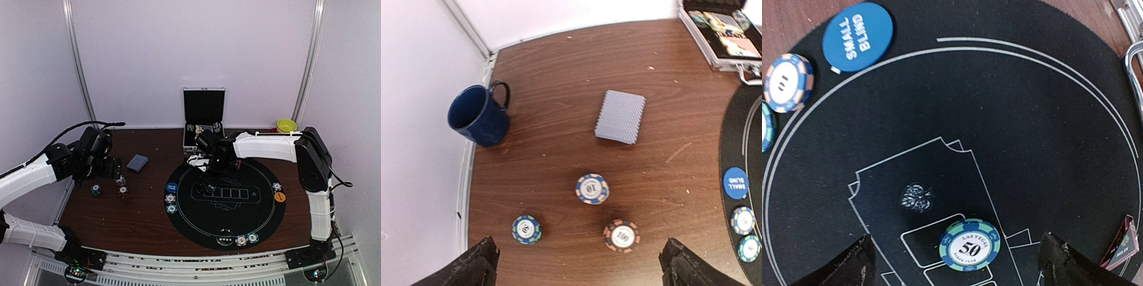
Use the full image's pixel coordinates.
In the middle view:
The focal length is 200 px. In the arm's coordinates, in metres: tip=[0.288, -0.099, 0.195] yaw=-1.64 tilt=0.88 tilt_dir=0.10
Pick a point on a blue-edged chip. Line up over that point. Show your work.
Blue-edged chip: at (591, 189)
Going straight down, the gripper lands at: (604, 242)
Offset right in the image ~ -0.013 m
Offset up in the image ~ 0.070 m
Image right, in the arm's axes = (cos(yaw), sin(yaw)) = (cos(-1.64), sin(-1.64)) = (-0.069, -0.998)
Image up, in the arm's axes = (-sin(yaw), cos(yaw)) = (0.998, -0.069)
Move = offset right * image right + offset up * image up = -0.013 * (-0.069, -0.998) + 0.070 * (0.998, -0.069) = (0.071, 0.008) m
Target = tip + move = (0.288, -0.099) + (0.071, 0.008) = (0.359, -0.091) m
Length of the move = sqrt(0.071**2 + 0.008**2) = 0.071 m
Lined up to begin with (within 0.02 m)? 0.071 >= 0.02, so no
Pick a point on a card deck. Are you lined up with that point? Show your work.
Card deck: at (620, 116)
Going straight down, the gripper lands at: (604, 242)
Offset right in the image ~ 0.033 m
Offset up in the image ~ 0.183 m
Image right, in the arm's axes = (cos(yaw), sin(yaw)) = (cos(-1.64), sin(-1.64)) = (-0.069, -0.998)
Image up, in the arm's axes = (-sin(yaw), cos(yaw)) = (0.998, -0.069)
Move = offset right * image right + offset up * image up = 0.033 * (-0.069, -0.998) + 0.183 * (0.998, -0.069) = (0.180, -0.046) m
Target = tip + move = (0.288, -0.099) + (0.180, -0.046) = (0.468, -0.145) m
Length of the move = sqrt(0.180**2 + (-0.046)**2) = 0.186 m
Lined up (within 0.02 m)? 0.186 >= 0.02, so no
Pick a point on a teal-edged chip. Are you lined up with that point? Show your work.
Teal-edged chip: at (525, 229)
Going straight down, the gripper lands at: (604, 242)
Offset right in the image ~ -0.107 m
Offset up in the image ~ 0.016 m
Image right, in the arm's axes = (cos(yaw), sin(yaw)) = (cos(-1.64), sin(-1.64)) = (-0.069, -0.998)
Image up, in the arm's axes = (-sin(yaw), cos(yaw)) = (0.998, -0.069)
Move = offset right * image right + offset up * image up = -0.107 * (-0.069, -0.998) + 0.016 * (0.998, -0.069) = (0.023, 0.106) m
Target = tip + move = (0.288, -0.099) + (0.023, 0.106) = (0.311, 0.007) m
Length of the move = sqrt(0.023**2 + 0.106**2) = 0.108 m
Lined up (within 0.02 m)? 0.108 >= 0.02, so no
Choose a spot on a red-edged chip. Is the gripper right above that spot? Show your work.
Red-edged chip: at (621, 236)
Going straight down, the gripper lands at: (604, 242)
Offset right in the image ~ 0.024 m
Offset up in the image ~ 0.008 m
Image right, in the arm's axes = (cos(yaw), sin(yaw)) = (cos(-1.64), sin(-1.64)) = (-0.069, -0.998)
Image up, in the arm's axes = (-sin(yaw), cos(yaw)) = (0.998, -0.069)
Move = offset right * image right + offset up * image up = 0.024 * (-0.069, -0.998) + 0.008 * (0.998, -0.069) = (0.006, -0.025) m
Target = tip + move = (0.288, -0.099) + (0.006, -0.025) = (0.294, -0.124) m
Length of the move = sqrt(0.006**2 + (-0.025)**2) = 0.026 m
Lined up (within 0.02 m)? 0.026 >= 0.02, so no
